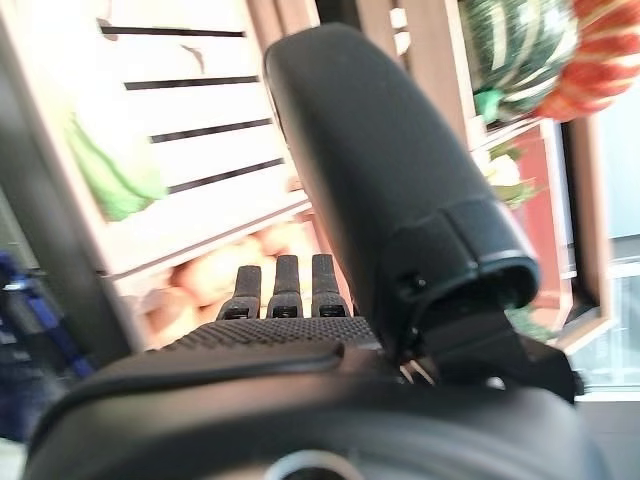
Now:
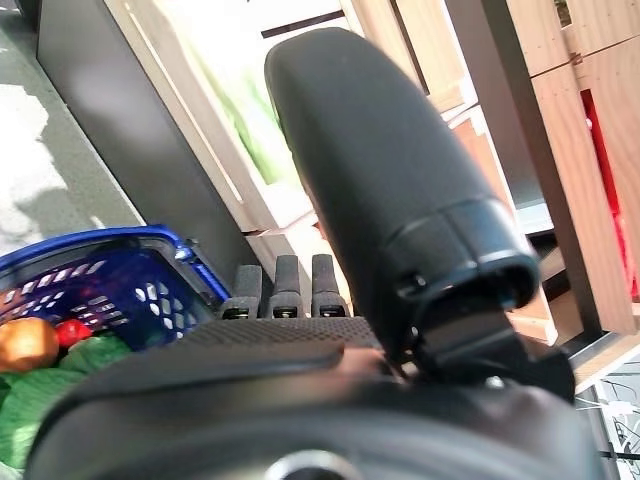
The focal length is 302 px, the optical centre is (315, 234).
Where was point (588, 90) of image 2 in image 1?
hidden
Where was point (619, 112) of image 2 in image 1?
hidden
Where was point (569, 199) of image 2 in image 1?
hidden
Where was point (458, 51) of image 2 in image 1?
hidden
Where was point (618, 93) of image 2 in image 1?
hidden
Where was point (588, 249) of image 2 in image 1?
hidden
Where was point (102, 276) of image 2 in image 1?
out of view
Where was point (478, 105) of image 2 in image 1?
hidden
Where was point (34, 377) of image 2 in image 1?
out of view
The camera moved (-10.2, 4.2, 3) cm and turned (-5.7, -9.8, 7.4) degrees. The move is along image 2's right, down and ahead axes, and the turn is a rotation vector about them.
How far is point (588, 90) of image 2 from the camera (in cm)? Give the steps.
Match in image 1: hidden, so can't triangulate
Depth by eye ≈ 37.3 cm
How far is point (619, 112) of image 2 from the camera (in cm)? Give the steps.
Match in image 1: hidden, so can't triangulate
Depth by eye ≈ 36.3 cm
